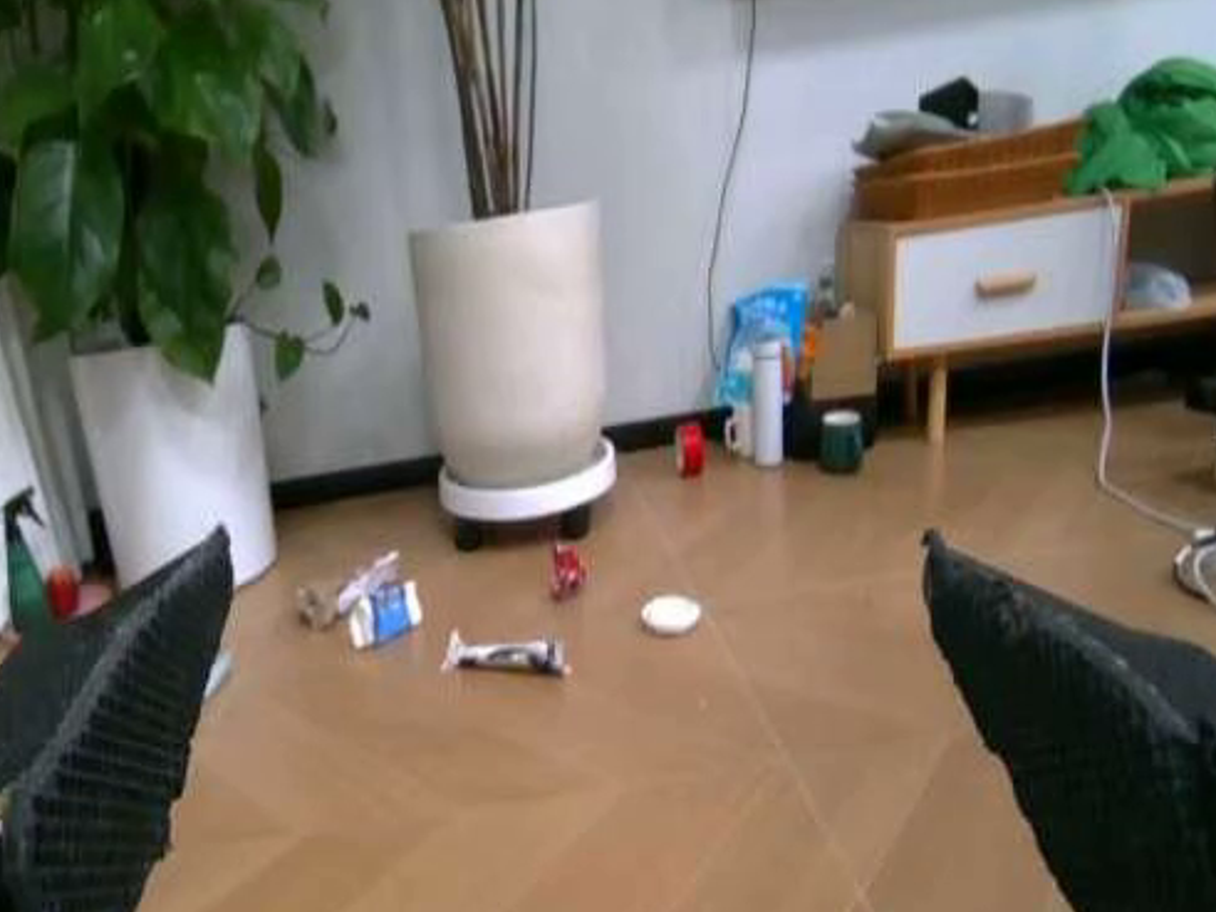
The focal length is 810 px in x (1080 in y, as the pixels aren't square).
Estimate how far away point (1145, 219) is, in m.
1.848
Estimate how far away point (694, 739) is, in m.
1.033
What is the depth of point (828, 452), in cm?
175.1
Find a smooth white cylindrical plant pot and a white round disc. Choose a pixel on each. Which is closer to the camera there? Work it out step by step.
Smooth white cylindrical plant pot: pixel (506, 286), depth ≈ 151.3 cm
White round disc: pixel (672, 613), depth ≈ 128.6 cm
Compare the depths: 128.6 < 151.3
Closer to the camera: white round disc
